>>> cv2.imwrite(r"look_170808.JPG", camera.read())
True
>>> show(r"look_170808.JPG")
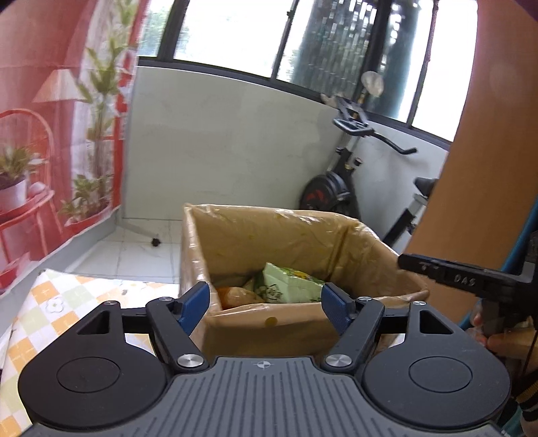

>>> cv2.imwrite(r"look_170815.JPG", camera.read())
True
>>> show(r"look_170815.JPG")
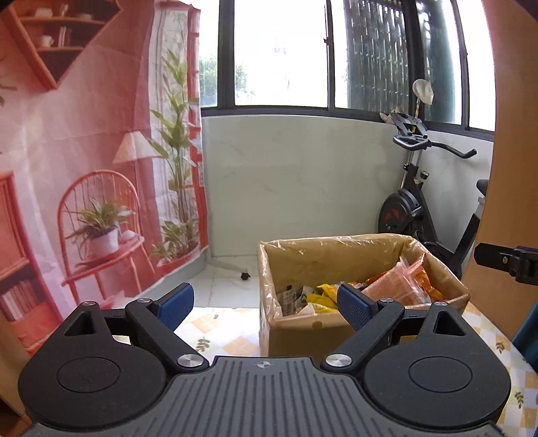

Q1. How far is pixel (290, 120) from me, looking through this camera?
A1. I'd say 59.0 inches.

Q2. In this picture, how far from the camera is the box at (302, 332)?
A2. About 9.8 inches from the camera.

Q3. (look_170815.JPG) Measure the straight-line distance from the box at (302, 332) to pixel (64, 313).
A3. The distance is about 35.2 inches.

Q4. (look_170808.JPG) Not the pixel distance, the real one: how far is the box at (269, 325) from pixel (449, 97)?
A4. About 63.7 inches.

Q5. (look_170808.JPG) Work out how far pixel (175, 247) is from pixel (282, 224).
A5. 45.8 inches

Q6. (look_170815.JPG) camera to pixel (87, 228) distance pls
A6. I'd estimate 29.8 inches.

